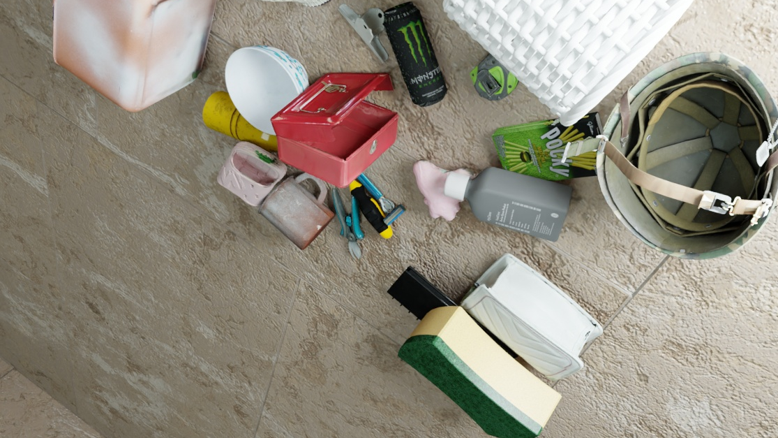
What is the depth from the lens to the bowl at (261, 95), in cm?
100.6
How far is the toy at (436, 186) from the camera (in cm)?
98.0
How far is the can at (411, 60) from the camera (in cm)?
87.6
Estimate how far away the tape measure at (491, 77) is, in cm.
84.8
